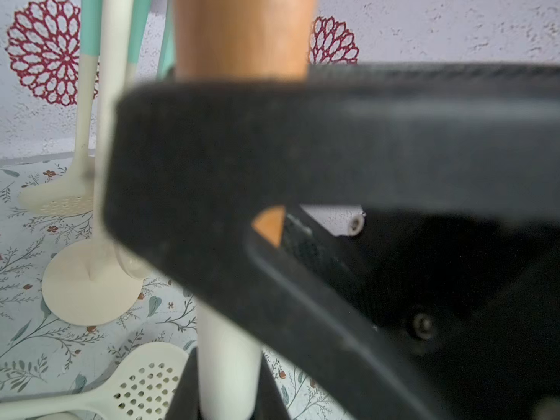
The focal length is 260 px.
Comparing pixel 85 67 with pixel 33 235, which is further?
pixel 33 235

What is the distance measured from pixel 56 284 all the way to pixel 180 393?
377 millimetres

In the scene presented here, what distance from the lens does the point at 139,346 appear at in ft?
1.023

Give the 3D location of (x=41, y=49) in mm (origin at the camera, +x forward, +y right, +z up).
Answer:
(349, -380, 243)

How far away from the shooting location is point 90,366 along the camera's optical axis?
0.280m

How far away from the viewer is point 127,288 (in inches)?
14.03

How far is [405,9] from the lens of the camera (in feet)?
1.746

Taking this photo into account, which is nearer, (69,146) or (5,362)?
(5,362)

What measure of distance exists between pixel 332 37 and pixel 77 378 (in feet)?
2.427

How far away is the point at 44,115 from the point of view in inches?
16.05

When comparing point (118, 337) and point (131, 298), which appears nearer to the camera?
point (118, 337)

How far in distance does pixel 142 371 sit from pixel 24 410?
0.397ft

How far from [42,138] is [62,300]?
1.073 feet

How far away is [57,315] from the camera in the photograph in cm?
28.7

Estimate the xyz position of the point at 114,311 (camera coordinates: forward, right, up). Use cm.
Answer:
(32.8, -23.7, -13.7)

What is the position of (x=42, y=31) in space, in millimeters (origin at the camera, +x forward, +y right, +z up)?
(338, -366, 261)

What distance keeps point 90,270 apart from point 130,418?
196 mm

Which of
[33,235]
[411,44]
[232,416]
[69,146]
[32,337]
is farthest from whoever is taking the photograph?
[411,44]

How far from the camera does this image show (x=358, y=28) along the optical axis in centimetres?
57.9

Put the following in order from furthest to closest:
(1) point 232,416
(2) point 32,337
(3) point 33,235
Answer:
1. (3) point 33,235
2. (2) point 32,337
3. (1) point 232,416

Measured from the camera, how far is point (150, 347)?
12.52 inches

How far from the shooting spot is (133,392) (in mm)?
285
